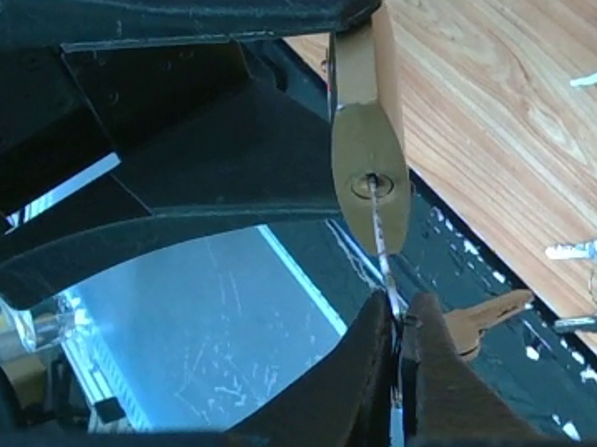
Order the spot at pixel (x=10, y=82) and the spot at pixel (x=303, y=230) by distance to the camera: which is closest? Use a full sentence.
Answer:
In the depth comparison of the spot at pixel (x=10, y=82) and the spot at pixel (x=303, y=230), the closer one is the spot at pixel (x=10, y=82).
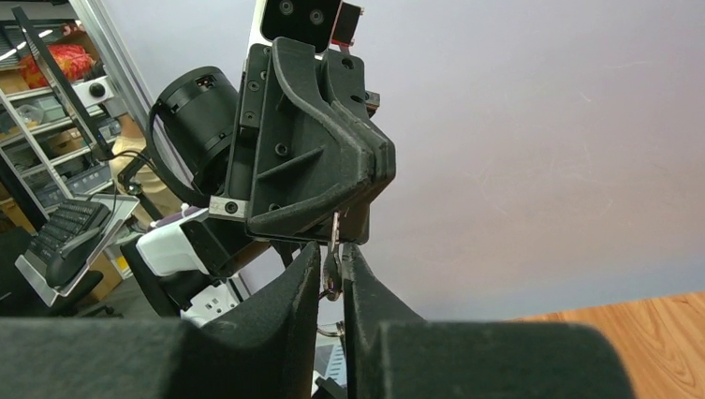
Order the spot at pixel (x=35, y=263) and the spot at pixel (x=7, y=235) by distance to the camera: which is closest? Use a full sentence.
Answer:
In the depth comparison of the spot at pixel (x=35, y=263) and the spot at pixel (x=7, y=235), the closer one is the spot at pixel (x=35, y=263).
